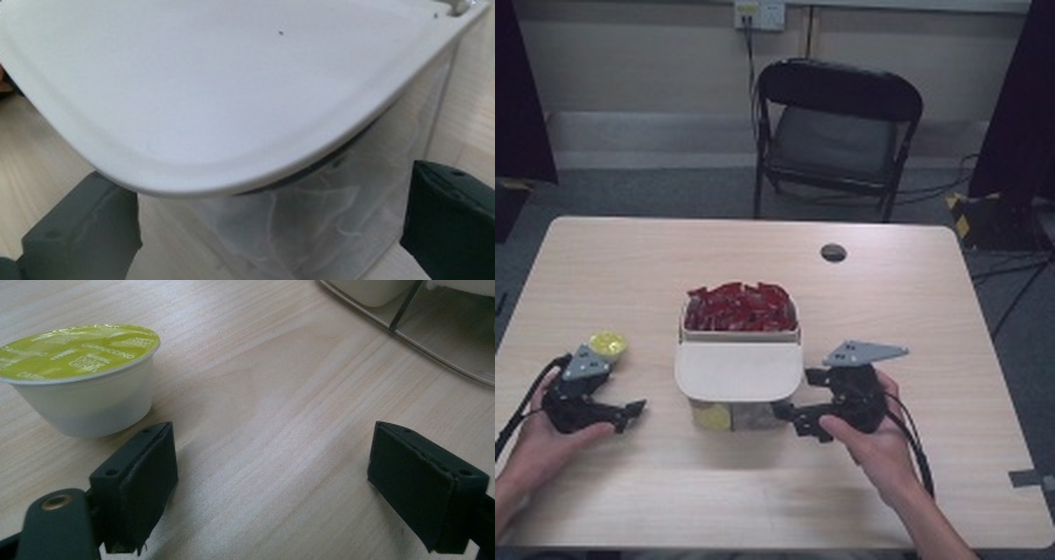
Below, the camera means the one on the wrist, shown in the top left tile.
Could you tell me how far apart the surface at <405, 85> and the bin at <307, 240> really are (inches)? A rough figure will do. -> 2 in.
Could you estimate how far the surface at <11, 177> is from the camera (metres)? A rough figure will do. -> 0.27 m.
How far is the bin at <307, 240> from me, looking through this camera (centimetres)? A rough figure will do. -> 12 cm.
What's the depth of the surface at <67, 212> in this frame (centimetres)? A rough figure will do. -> 7 cm.
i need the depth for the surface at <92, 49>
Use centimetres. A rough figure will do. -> 13 cm.
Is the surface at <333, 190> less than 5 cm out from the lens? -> No.
